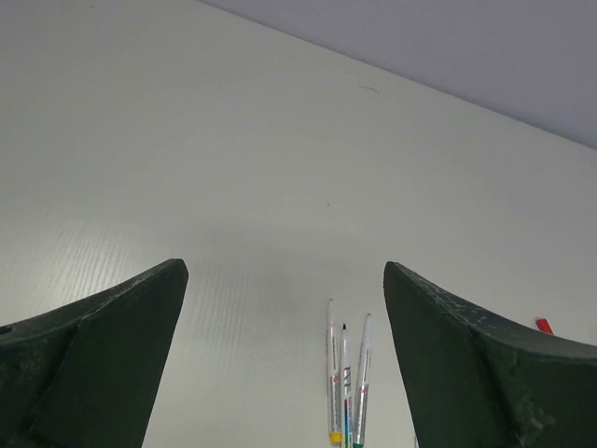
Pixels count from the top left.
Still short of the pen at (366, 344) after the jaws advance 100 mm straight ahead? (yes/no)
no
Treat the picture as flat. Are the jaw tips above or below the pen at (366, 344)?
above
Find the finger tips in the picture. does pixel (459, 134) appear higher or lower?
higher
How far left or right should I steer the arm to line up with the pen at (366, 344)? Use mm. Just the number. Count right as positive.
68
